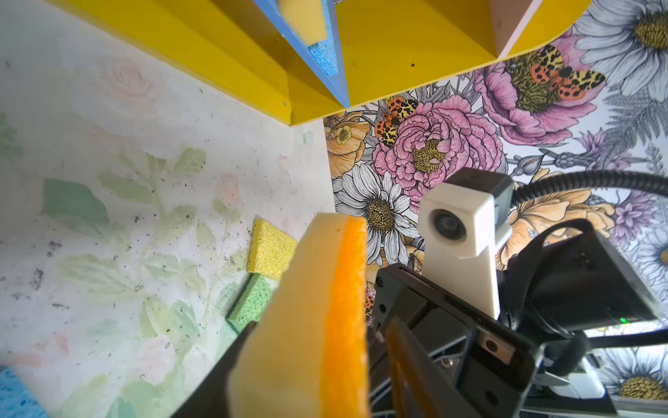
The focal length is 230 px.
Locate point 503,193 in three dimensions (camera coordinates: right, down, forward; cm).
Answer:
(9.0, -0.4, 11.8)

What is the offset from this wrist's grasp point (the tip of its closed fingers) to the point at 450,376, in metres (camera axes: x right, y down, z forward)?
(0.073, 0.043, 0.041)

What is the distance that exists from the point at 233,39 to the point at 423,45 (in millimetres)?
326

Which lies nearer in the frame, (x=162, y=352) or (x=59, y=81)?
(x=59, y=81)

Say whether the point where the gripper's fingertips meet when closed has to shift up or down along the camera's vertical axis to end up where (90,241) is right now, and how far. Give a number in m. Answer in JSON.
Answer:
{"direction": "up", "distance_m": 0.021}

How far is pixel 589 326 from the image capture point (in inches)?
6.05

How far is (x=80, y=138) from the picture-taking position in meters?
0.188

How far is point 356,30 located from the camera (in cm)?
46.8

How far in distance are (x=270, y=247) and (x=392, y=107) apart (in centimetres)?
61.0

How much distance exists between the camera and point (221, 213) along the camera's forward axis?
1.021 ft

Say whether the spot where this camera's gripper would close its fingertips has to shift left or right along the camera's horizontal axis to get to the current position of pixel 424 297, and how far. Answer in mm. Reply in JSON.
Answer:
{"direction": "right", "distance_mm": 66}

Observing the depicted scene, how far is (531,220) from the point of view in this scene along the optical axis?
2.098ft

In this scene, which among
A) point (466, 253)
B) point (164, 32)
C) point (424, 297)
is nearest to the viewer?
point (466, 253)

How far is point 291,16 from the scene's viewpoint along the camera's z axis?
0.235 m

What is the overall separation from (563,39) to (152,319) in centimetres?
100.1

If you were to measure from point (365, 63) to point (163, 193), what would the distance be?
0.412m

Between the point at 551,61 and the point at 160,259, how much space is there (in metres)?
0.939

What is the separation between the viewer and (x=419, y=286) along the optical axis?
0.165m

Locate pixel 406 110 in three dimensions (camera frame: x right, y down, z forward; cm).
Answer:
(25.7, -27.1, 75.0)

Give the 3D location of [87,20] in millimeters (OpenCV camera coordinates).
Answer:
(-204, -145, 200)

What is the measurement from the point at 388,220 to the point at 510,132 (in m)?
0.407

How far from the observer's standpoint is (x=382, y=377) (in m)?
0.119

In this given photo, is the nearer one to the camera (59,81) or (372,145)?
(59,81)

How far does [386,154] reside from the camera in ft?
2.540

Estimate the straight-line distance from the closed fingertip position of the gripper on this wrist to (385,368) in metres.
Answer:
0.052

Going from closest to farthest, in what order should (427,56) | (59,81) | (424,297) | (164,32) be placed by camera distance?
1. (424,297)
2. (59,81)
3. (164,32)
4. (427,56)

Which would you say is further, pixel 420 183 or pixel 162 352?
pixel 420 183
